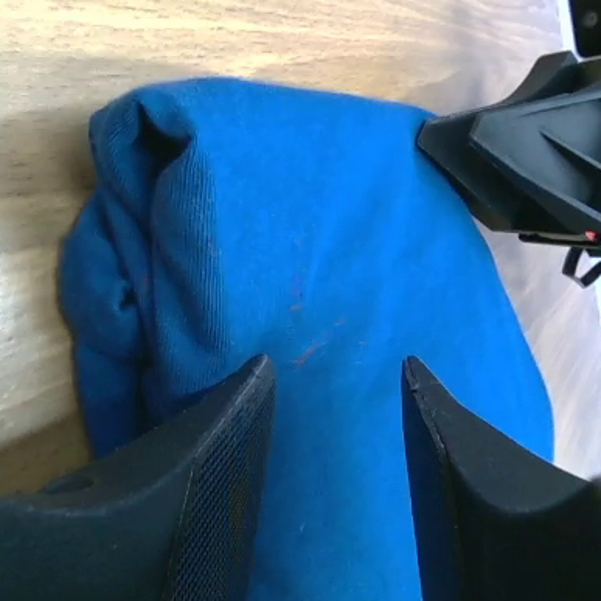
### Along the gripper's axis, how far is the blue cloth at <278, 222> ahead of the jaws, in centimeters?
2.9 centimeters

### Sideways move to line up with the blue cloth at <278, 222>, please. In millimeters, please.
Left by 14 millimeters

